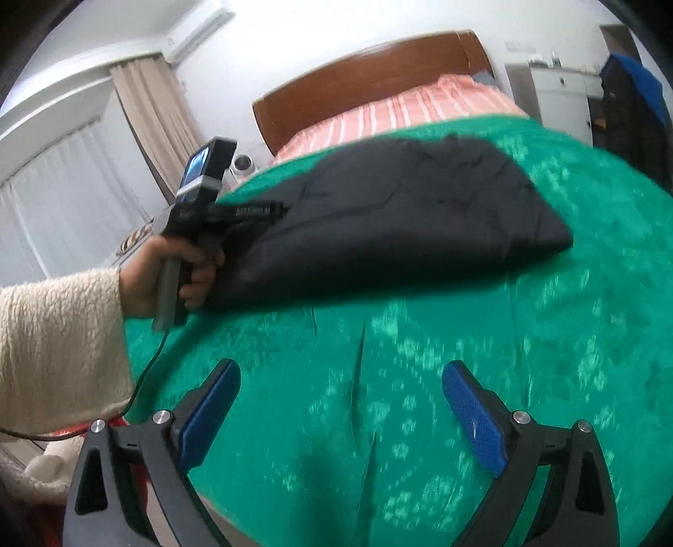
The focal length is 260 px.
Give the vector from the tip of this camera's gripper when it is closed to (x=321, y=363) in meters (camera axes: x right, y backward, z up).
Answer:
(-0.015, -0.054, -0.019)

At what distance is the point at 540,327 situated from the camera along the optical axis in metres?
0.13

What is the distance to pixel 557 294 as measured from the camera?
13.6 centimetres

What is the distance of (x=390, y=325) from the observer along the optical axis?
0.608 ft

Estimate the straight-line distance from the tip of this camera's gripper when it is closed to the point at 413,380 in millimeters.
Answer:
51

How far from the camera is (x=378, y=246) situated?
19.4 centimetres

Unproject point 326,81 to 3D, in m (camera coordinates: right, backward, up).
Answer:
(-0.115, -1.497, 1.551)

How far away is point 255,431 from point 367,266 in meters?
0.15

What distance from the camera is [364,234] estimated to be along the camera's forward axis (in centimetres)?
19.7

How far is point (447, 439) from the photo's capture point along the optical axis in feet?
0.37

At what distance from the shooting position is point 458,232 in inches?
6.88

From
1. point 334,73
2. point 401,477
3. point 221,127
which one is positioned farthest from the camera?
point 221,127

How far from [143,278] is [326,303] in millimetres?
201

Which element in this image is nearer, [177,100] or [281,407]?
[281,407]

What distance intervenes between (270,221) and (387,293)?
0.15 m

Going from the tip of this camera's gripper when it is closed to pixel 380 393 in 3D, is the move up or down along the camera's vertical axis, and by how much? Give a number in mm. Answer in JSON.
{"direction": "down", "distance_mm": 29}

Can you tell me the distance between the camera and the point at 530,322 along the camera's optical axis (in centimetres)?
13.6

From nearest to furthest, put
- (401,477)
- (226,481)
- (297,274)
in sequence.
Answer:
1. (401,477)
2. (226,481)
3. (297,274)

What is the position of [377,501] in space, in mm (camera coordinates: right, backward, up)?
(19, -101, -112)

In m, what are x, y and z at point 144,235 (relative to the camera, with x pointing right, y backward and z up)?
(-1.775, -1.810, 0.470)

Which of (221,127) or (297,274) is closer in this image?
(297,274)

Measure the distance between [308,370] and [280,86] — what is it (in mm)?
2276

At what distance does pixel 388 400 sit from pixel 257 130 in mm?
2514

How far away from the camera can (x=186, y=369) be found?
0.24 meters

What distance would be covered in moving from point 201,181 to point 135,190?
2.93 metres

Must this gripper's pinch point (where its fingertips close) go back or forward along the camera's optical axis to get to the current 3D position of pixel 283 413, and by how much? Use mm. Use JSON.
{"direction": "forward", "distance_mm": 34}
